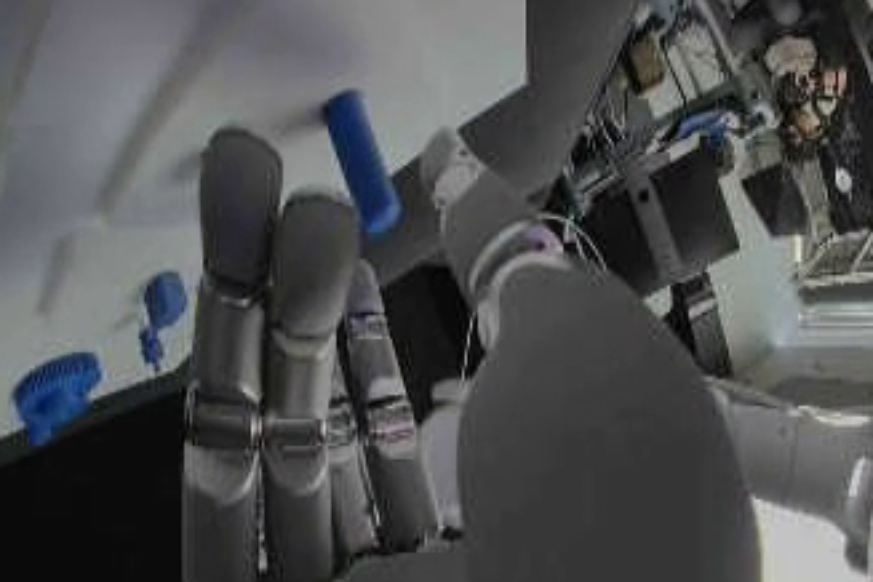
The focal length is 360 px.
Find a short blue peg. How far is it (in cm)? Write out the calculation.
Pixel: (361, 161)
Edges: (337, 93), (385, 229)
Span in the image = sqrt((385 - 337)**2 + (229 - 93)**2) = 144 px
Real span ~ 4.7 cm
Distance = focal length * real span / span in the image = 360 * 4.7 / 144 = 11.8 cm
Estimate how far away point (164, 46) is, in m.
0.062
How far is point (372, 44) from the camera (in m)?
0.110
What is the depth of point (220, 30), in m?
0.070
